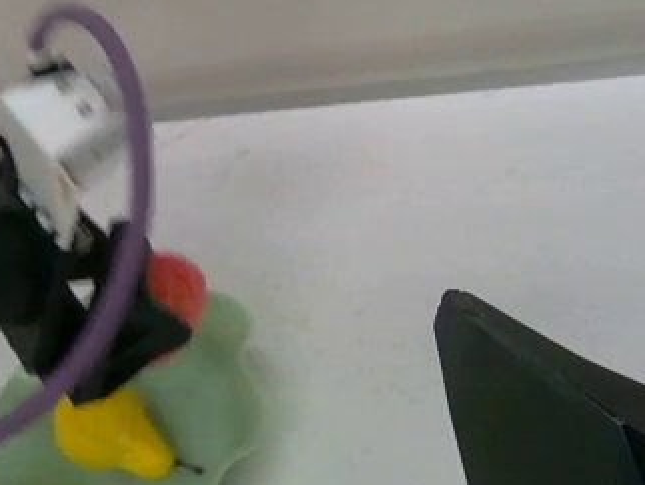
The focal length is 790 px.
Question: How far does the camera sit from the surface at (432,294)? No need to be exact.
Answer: Estimated at 0.53 m.

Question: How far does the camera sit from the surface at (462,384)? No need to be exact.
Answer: Estimated at 0.14 m.

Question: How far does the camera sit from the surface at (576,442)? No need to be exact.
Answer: Estimated at 0.09 m.

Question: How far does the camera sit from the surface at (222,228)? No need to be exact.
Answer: Estimated at 0.65 m.

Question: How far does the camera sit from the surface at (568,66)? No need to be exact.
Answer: Estimated at 0.60 m.

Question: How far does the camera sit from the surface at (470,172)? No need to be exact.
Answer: Estimated at 0.58 m.

